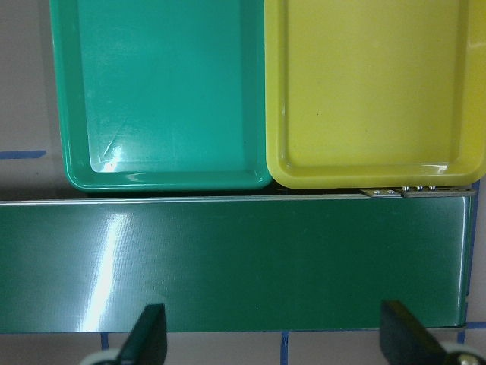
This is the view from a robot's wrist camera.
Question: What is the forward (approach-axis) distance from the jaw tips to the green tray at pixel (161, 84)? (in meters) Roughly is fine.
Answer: 0.28

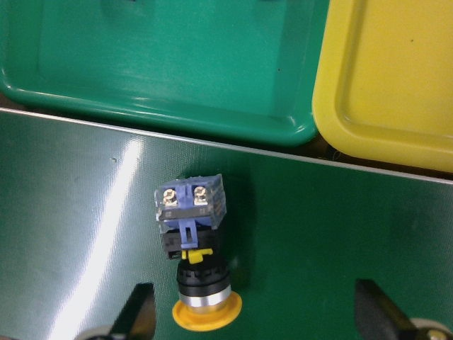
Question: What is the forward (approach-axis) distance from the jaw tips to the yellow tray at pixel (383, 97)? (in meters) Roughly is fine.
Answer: 0.09

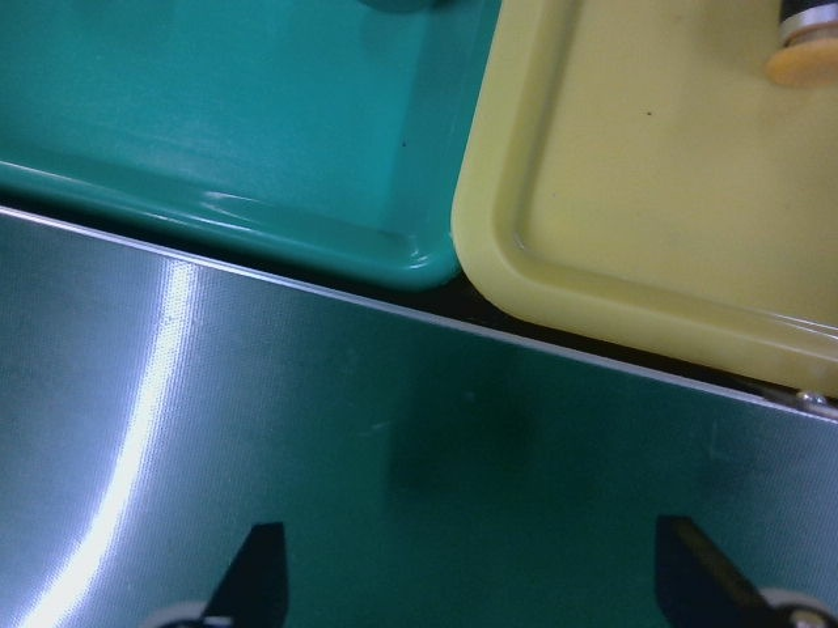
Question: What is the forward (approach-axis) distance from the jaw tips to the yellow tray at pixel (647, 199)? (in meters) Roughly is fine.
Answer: 0.08

